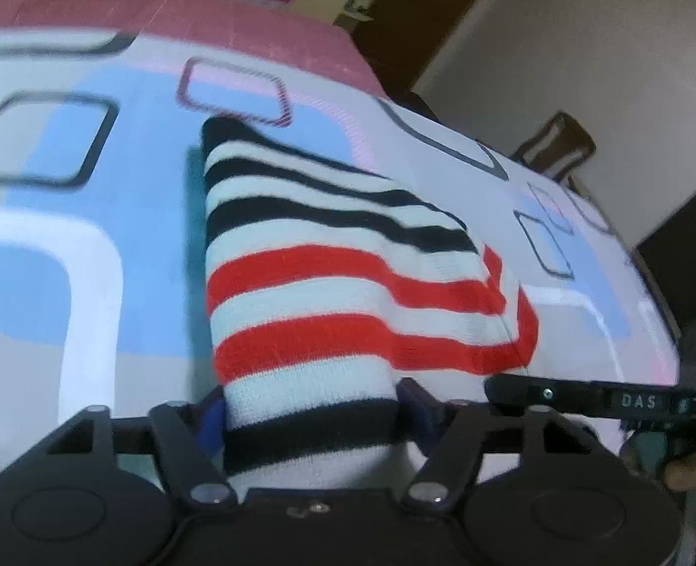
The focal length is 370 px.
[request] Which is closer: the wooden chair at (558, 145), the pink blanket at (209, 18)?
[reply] pink blanket
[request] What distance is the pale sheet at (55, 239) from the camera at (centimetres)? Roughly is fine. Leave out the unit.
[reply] 14
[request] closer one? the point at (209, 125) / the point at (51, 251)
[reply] point at (51, 251)
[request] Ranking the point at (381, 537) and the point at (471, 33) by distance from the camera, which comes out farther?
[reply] point at (471, 33)
